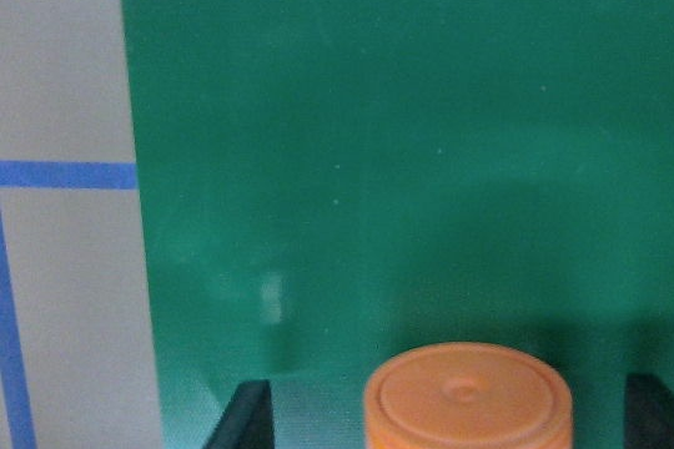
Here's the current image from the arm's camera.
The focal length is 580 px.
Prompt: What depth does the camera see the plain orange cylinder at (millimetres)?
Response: 127

